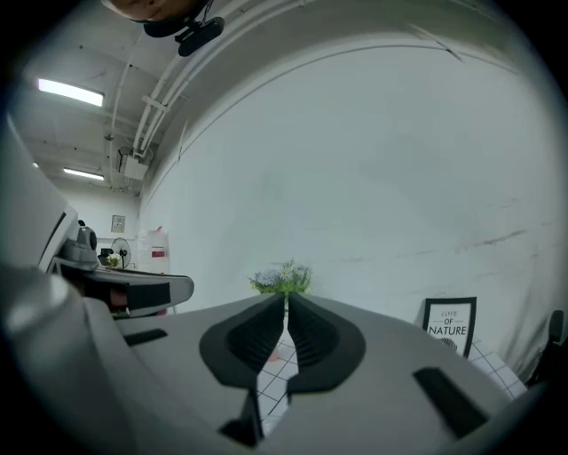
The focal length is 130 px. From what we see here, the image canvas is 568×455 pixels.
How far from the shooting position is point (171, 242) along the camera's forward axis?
3.520 ft

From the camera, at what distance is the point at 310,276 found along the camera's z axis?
43.1 centimetres

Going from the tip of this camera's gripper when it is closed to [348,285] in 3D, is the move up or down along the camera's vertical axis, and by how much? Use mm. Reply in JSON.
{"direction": "down", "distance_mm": 128}

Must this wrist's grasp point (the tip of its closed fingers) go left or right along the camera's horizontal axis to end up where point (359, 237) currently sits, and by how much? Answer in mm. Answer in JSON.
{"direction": "right", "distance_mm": 230}

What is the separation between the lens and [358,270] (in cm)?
36.6

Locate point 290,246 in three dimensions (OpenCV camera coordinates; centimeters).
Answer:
(1.7, 7.1, 47.8)

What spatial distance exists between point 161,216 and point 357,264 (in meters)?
2.056

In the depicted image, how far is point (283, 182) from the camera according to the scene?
0.517 metres

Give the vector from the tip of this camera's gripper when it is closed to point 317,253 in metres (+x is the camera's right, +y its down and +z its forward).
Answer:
(0.110, 0.035, 0.324)

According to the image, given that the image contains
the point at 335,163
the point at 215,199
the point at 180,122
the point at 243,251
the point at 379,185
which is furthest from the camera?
the point at 180,122

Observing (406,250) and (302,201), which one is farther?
(302,201)

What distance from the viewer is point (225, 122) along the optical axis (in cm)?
81.3

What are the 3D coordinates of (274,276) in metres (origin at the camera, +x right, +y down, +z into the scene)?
(-0.033, 0.148, 0.382)

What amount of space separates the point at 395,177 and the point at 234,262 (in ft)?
2.355

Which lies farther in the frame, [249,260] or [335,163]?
[249,260]

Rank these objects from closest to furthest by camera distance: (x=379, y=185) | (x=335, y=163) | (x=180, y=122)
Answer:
(x=379, y=185)
(x=335, y=163)
(x=180, y=122)

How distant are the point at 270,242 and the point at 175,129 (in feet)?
9.730

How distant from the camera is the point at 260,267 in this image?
532 millimetres

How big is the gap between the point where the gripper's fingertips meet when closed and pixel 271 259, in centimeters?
41.4

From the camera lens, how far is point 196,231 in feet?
2.669

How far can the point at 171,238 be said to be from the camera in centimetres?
107.9

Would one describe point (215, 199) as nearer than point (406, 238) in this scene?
No

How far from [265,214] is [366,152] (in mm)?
436

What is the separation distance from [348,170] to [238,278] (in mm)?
635

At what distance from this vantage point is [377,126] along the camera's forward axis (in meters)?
0.356

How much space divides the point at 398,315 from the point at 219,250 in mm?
802

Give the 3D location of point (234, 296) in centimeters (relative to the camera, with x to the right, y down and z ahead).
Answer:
(-24.9, 33.9, 58.8)
